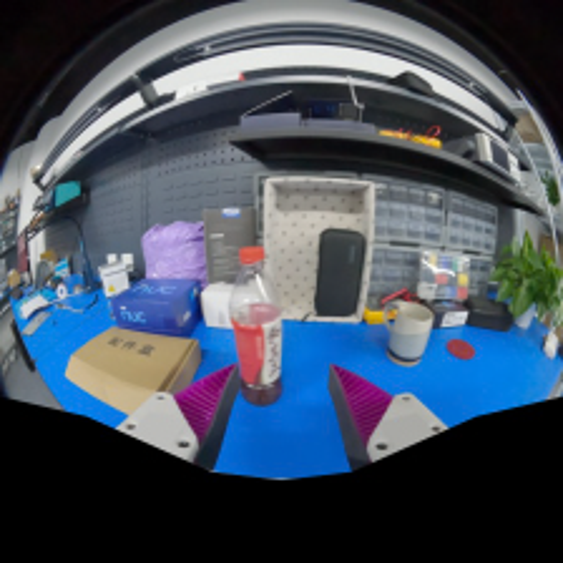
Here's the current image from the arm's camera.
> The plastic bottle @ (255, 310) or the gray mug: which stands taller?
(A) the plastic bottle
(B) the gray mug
A
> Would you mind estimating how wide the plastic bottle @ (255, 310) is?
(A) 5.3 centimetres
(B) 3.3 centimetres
A
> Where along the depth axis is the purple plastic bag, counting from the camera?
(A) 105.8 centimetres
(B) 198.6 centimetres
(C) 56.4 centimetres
C
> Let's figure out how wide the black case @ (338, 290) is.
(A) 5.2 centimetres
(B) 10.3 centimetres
B
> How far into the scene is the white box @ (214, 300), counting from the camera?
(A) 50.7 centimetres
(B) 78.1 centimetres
A
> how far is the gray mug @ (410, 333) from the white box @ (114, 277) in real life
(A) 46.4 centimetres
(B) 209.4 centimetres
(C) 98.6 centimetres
C
